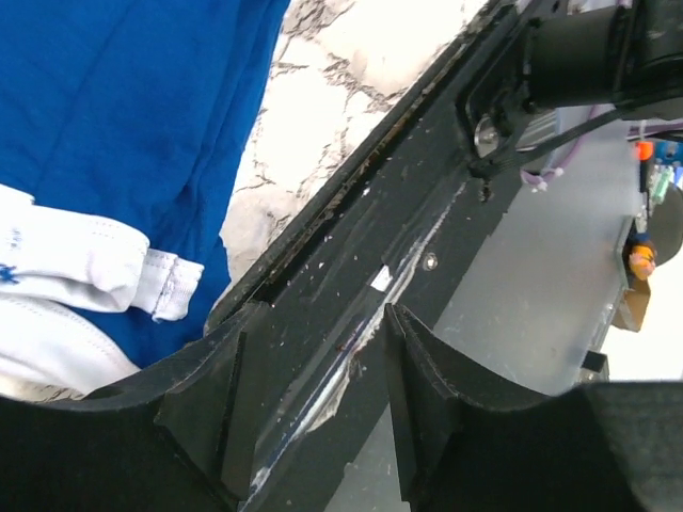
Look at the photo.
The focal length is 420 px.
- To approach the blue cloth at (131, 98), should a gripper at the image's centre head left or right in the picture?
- Left
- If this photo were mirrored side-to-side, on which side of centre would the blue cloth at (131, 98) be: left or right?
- Right
